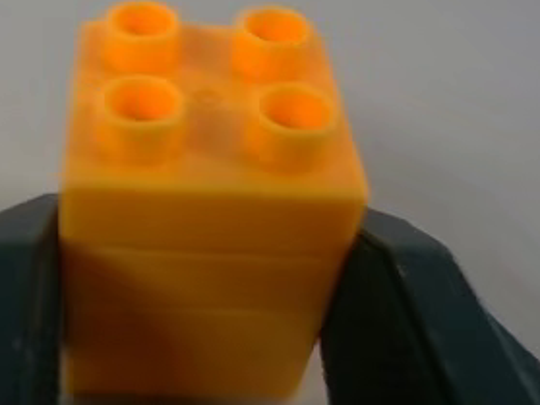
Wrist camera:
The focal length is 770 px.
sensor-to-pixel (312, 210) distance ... 0.080m
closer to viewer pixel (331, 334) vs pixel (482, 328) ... pixel (482, 328)
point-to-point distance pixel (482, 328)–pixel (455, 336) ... 0.003m
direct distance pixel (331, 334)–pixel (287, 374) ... 0.007m
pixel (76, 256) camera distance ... 0.082m
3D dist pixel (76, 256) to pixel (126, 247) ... 0.006m
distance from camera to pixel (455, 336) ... 0.072m
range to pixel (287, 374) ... 0.095m
